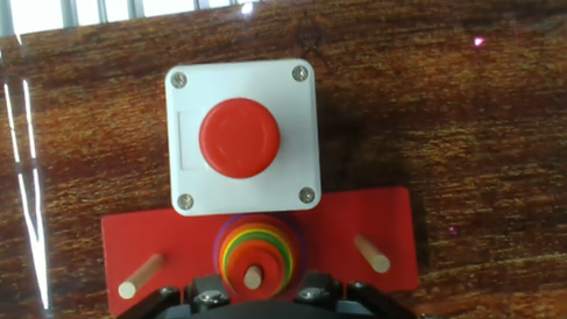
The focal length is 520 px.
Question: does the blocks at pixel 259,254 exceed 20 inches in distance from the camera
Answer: No.

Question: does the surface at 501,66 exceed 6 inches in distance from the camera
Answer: Yes.

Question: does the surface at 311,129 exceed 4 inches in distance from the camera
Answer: Yes.

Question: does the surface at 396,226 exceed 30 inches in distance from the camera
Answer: No.

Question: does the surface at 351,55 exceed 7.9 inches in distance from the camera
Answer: Yes.

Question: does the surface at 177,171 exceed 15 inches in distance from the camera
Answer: No.

